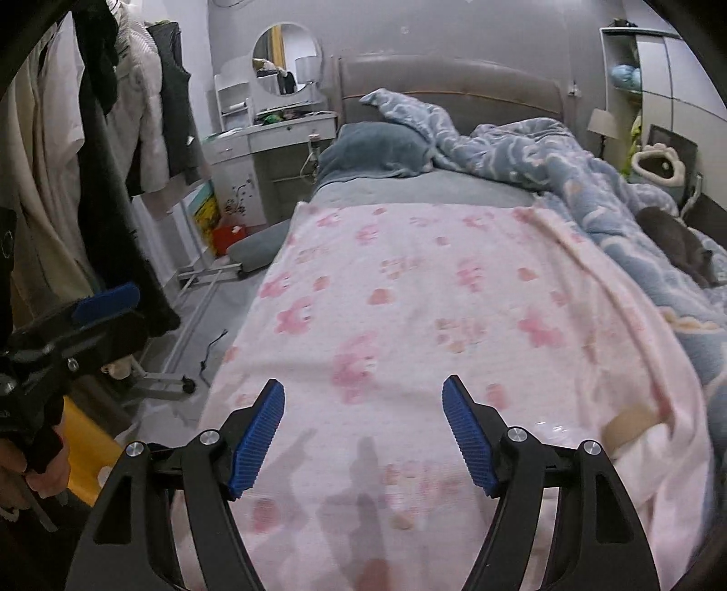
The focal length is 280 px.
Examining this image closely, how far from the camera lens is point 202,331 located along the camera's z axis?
38.92 inches

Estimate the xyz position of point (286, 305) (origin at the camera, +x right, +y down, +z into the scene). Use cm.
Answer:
(-9.4, -0.1, 34.0)

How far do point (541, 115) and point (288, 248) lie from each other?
1.838 m

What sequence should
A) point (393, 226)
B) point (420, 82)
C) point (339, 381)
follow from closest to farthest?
point (339, 381)
point (393, 226)
point (420, 82)

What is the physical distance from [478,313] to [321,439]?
20.7 cm

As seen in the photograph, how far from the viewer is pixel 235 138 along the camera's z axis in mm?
1226

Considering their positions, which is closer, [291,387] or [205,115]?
[291,387]

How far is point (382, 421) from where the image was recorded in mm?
204

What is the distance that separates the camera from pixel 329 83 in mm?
1233

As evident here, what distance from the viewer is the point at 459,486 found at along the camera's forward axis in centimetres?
15.4

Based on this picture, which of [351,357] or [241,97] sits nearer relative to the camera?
[351,357]

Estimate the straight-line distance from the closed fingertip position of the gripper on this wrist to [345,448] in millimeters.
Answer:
90

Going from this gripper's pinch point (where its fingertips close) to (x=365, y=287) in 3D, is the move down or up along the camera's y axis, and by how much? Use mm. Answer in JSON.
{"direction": "up", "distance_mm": 59}

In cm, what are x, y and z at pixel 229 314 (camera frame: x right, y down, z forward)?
(-54.7, 3.5, 105.9)

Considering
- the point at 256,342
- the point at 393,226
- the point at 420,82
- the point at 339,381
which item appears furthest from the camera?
the point at 420,82

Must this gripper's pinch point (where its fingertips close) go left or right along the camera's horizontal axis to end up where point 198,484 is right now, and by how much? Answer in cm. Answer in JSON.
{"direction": "left", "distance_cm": 4.3}

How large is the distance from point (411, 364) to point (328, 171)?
32.98 inches

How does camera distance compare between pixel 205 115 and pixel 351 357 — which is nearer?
pixel 351 357

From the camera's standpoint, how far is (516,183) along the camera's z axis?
691mm

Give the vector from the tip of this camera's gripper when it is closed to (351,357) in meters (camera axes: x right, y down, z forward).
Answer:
(-0.011, 0.011, 0.127)

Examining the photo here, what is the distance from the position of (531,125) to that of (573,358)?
1.552m

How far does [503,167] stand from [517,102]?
1108 mm

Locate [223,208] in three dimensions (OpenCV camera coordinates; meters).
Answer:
(-0.851, -0.596, 1.481)

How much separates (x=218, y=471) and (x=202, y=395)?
0.865 m

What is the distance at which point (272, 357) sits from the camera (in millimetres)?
268

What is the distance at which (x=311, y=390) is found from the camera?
23.2 centimetres

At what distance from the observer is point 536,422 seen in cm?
17.9
